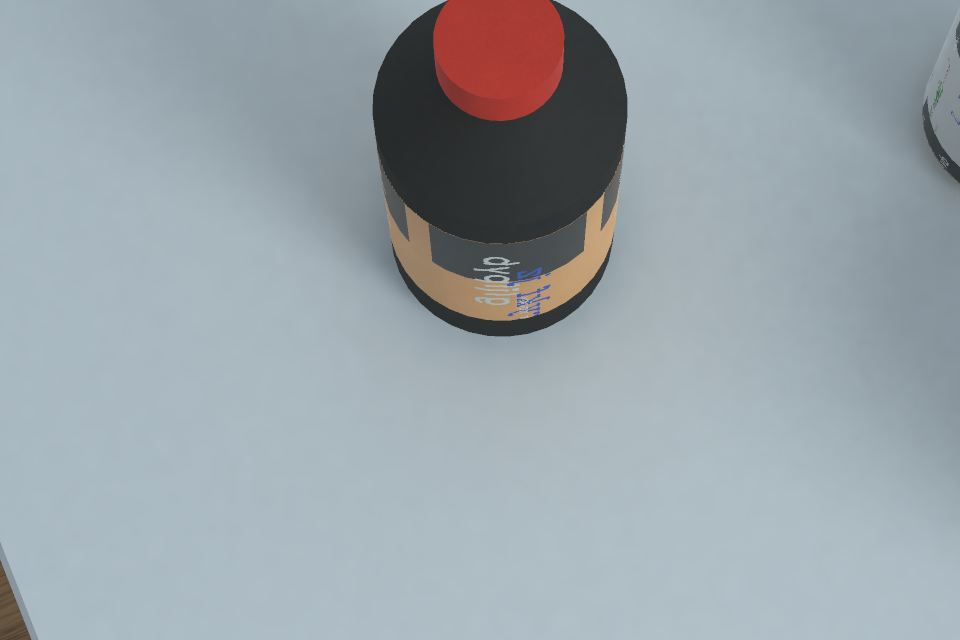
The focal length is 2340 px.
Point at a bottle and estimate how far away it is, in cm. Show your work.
Position in the image: (500, 161)
Edge pixels: (380, 168), (621, 168)
Size in the image = 621 − 380 = 241 px
Physical size ≈ 5.9 cm
Distance from the camera = focal length × physical size ÷ size in the image = 2340 × 5.9 ÷ 241 = 57.3 cm
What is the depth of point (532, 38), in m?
0.534
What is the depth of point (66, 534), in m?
0.633
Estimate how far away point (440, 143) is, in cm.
55.3
